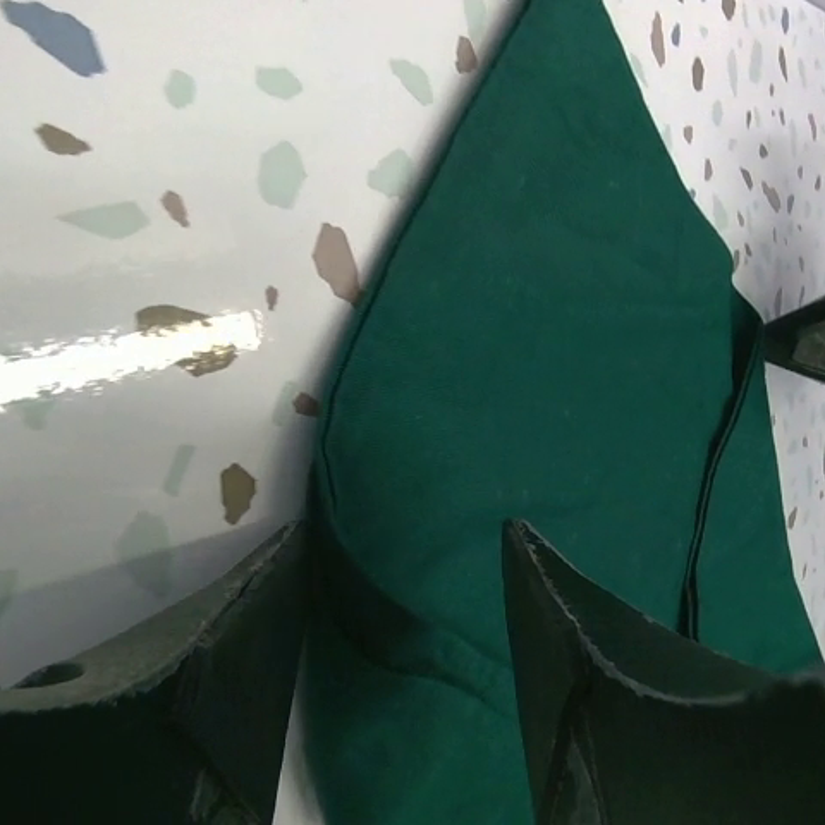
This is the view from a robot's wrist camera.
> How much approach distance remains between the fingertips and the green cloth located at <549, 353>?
about 3.1 in
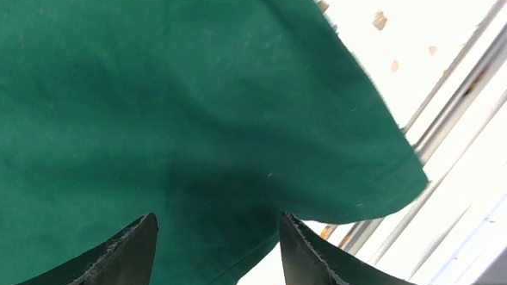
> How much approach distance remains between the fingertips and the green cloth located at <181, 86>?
about 1.8 in
